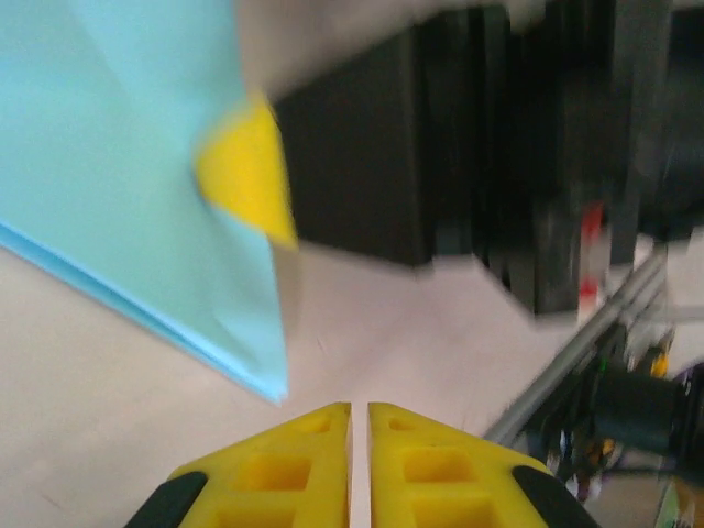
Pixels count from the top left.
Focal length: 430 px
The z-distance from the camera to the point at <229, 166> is 11 cm.
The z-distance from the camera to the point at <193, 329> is 13 cm.
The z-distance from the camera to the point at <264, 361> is 15 cm.
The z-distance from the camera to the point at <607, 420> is 32 cm.
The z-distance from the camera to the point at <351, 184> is 10 cm.
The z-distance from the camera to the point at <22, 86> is 10 cm.
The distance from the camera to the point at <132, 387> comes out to 12 cm.
